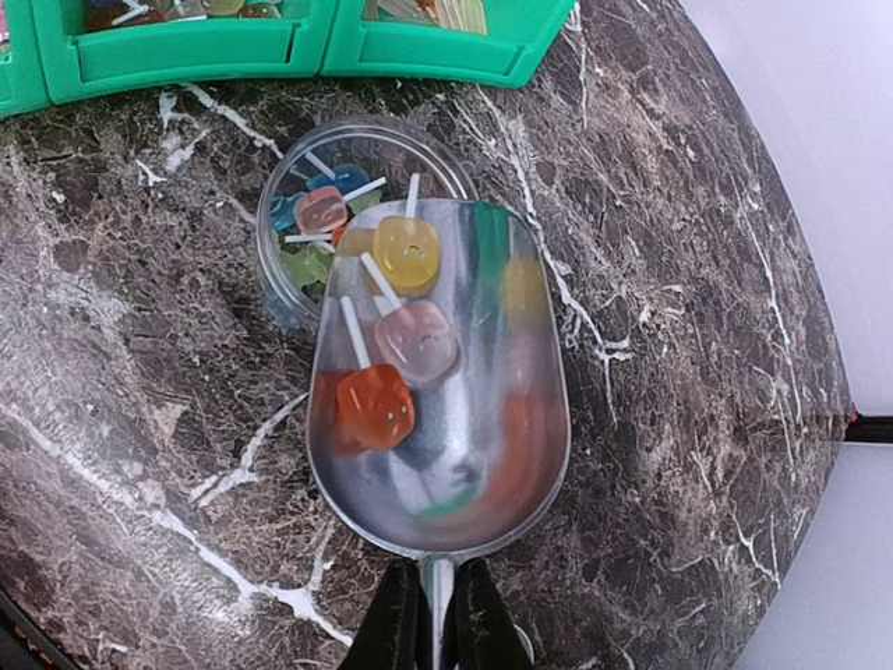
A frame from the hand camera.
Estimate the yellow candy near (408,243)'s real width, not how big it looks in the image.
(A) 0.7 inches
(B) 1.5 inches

(A)

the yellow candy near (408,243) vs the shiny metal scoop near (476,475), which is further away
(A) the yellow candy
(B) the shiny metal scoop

(A)

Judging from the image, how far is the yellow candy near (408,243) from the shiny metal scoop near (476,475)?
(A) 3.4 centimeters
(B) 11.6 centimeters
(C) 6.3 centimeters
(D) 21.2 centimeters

(C)

